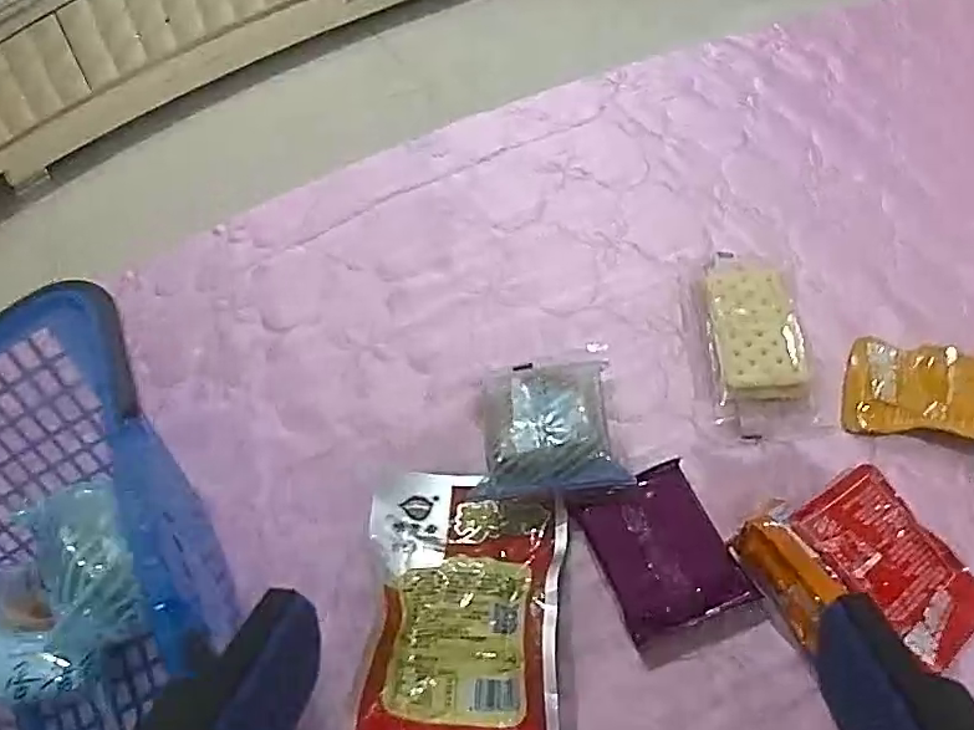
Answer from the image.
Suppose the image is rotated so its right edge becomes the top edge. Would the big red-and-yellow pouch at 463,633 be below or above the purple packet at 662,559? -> Below
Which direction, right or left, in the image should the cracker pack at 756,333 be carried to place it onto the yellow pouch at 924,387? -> Right
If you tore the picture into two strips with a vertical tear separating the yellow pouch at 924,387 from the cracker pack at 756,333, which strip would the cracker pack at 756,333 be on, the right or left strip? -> Left
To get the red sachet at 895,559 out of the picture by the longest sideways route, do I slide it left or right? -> Left
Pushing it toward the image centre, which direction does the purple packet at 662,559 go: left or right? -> Left
